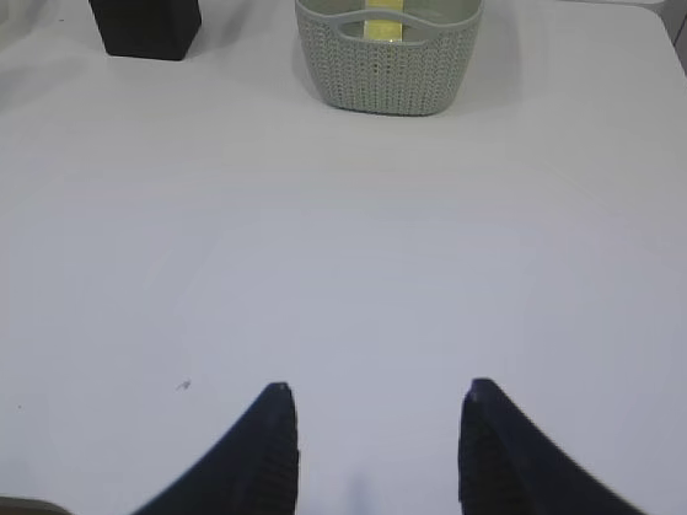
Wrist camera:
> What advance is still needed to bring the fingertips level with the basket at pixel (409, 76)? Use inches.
16.3 in.
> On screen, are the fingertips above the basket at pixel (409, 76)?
No.
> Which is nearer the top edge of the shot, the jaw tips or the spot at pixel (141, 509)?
The jaw tips.
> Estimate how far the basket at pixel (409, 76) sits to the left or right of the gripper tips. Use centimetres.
Right by 3.6 cm.
